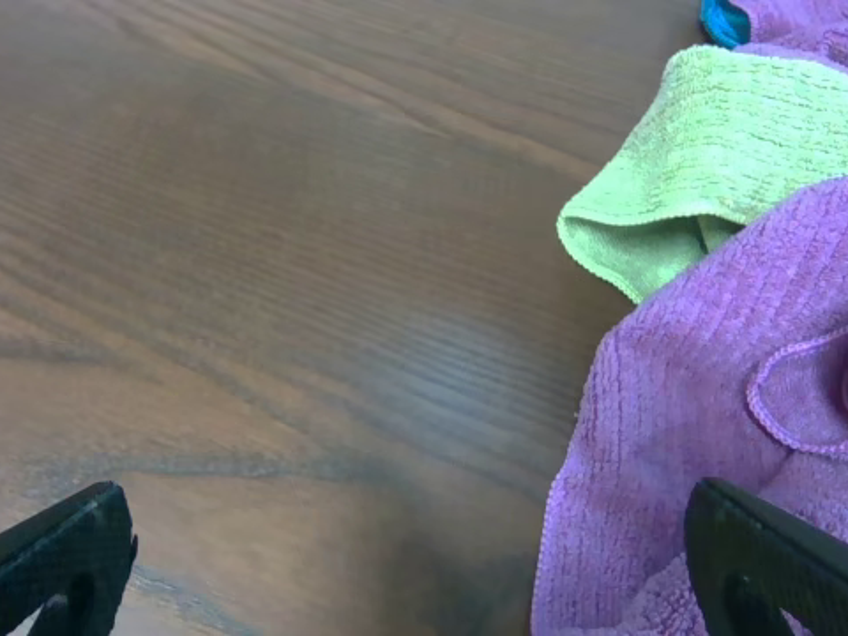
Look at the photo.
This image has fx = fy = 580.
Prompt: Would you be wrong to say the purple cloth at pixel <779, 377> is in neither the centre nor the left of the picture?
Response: no

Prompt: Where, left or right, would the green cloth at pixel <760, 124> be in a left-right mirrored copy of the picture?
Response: left

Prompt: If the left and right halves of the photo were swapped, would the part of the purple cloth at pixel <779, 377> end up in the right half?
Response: no

